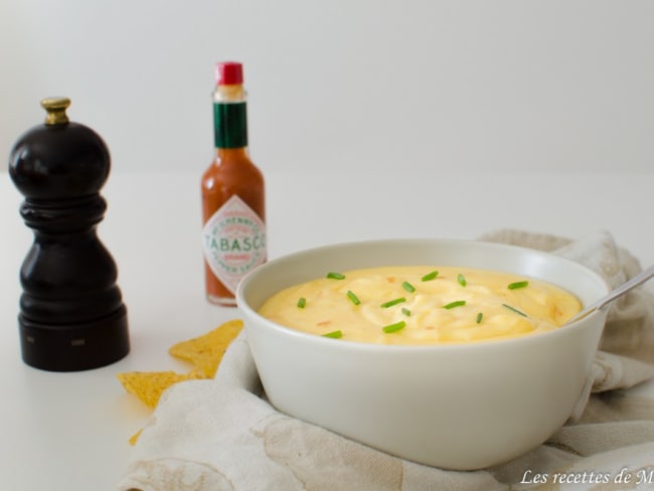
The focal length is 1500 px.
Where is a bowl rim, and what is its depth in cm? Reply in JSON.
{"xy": [414, 347], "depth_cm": 56.5}
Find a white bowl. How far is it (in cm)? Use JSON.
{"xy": [427, 378], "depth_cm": 56.7}
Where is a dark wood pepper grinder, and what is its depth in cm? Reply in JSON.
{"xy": [65, 249], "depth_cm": 74.6}
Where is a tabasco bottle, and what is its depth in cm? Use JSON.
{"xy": [231, 194], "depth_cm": 85.1}
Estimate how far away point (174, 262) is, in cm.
95.6
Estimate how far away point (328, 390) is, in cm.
58.1
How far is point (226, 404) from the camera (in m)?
0.611
